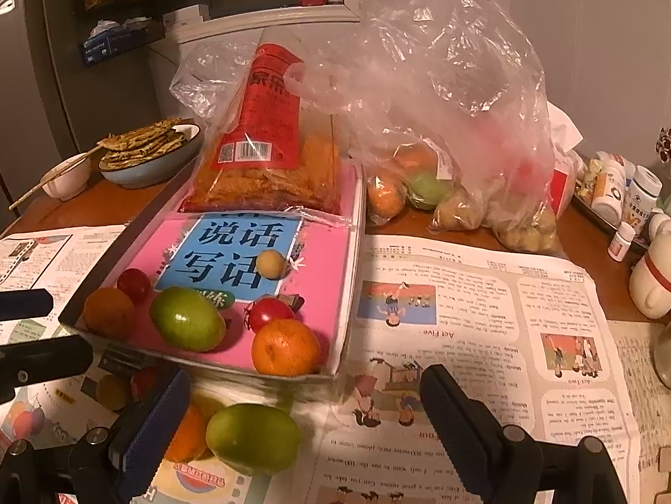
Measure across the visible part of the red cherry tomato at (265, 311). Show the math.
True span ≈ 3.0 cm
Opposite edges: (244, 320), (286, 304)
Span in the image = sqrt((286 - 244)^2 + (320 - 304)^2) = 45 px
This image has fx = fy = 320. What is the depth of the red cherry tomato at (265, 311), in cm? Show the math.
Depth = focal length * true span / span in the image = 320 * 3.0 / 45 = 21.3 cm
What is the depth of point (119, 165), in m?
0.433
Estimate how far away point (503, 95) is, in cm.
18.2
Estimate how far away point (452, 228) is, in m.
0.297
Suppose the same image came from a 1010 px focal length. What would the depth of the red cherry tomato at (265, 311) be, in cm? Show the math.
Depth = focal length * true span / span in the image = 1010 * 3.0 / 45 = 67.3 cm
